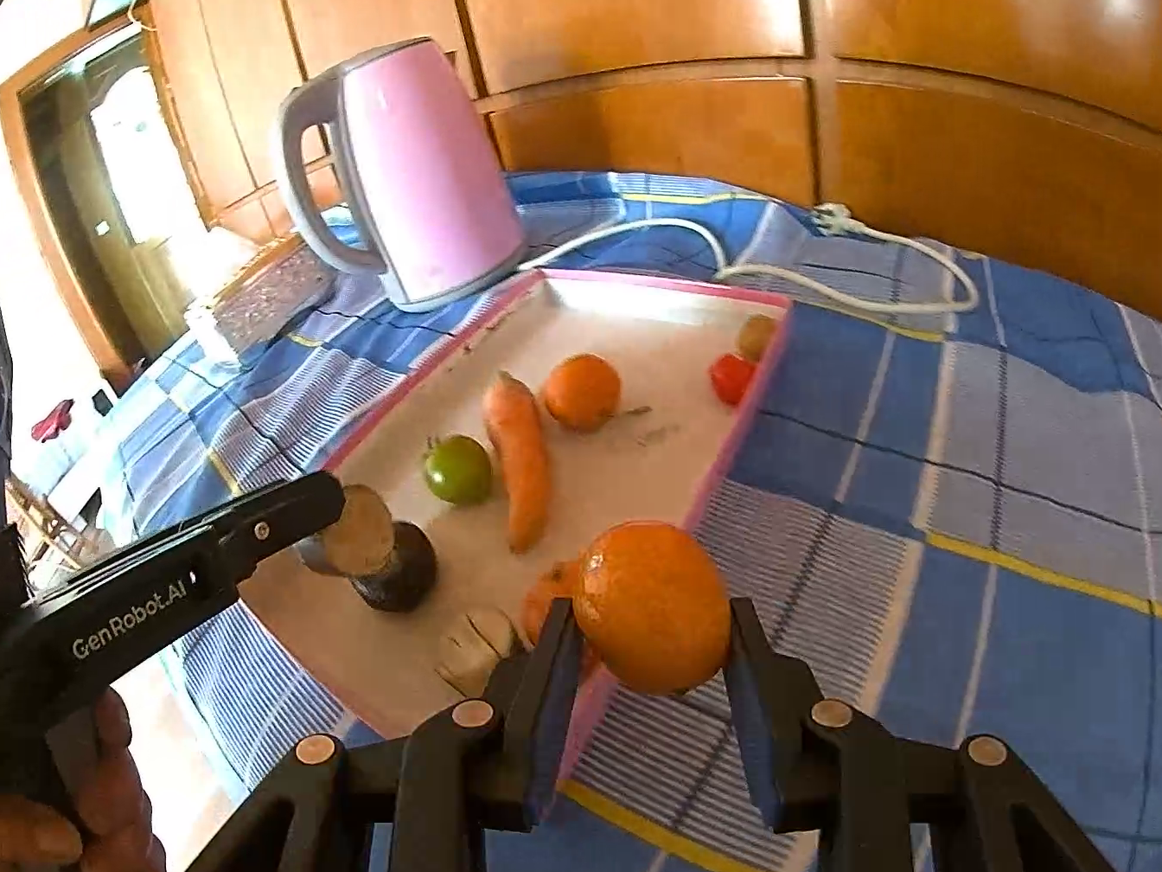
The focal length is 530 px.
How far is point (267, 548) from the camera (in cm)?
12.6
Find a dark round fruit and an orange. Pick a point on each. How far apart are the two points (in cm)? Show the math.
Dark round fruit: at (401, 572), depth ≈ 20.1 cm
Orange: at (652, 602), depth ≈ 10.0 cm
Difference in the image plane ≈ 10.4 cm
Depth difference = 20.1 - 10.0 = 10.1 cm
Distance = √(difference in the image plane² + depth difference²) = √(10.4² + 10.1²) = 14.5 cm
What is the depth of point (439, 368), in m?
0.31
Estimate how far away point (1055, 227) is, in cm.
32.2
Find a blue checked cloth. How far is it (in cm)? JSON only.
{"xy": [1050, 516], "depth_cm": 20.1}
